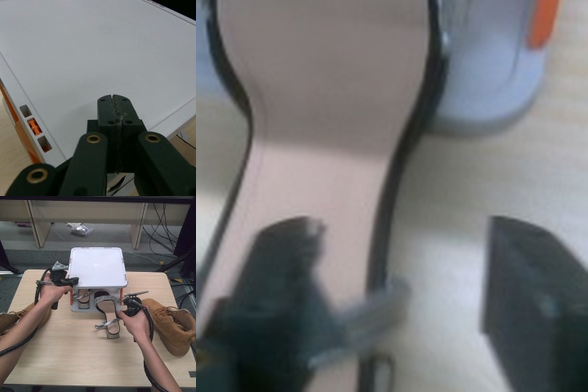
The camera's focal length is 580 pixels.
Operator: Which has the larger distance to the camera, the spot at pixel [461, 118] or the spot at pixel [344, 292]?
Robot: the spot at pixel [461, 118]
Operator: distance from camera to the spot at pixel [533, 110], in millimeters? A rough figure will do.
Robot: 209 mm
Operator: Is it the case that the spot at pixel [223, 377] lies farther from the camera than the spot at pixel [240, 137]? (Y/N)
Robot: N
